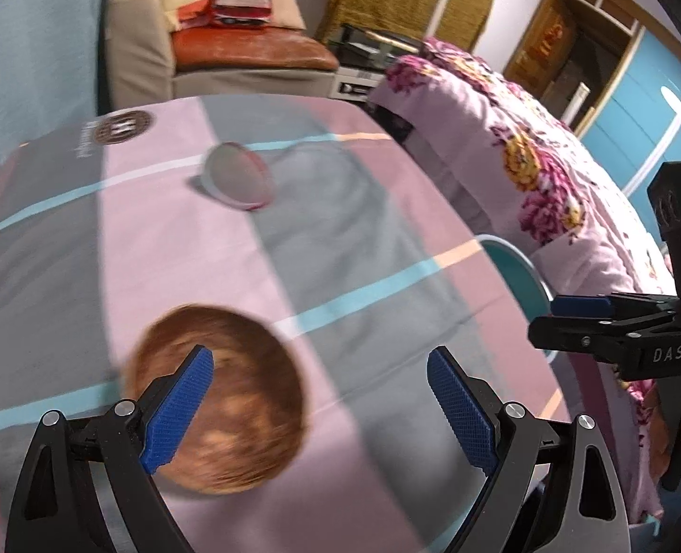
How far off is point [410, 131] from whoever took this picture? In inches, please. about 27.3 in
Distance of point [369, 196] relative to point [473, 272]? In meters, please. about 0.139 m
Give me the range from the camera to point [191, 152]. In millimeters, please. about 258 mm
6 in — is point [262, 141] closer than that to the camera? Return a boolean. false
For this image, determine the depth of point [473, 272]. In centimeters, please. about 29.2 cm
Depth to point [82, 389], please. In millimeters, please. about 120 mm
